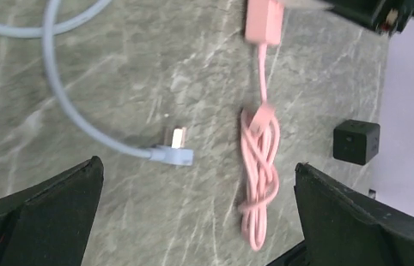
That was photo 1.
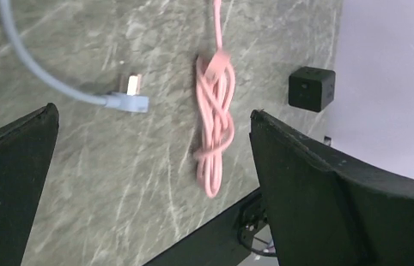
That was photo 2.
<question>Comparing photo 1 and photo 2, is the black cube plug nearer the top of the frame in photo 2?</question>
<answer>yes</answer>
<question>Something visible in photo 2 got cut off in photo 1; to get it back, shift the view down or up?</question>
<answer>down</answer>
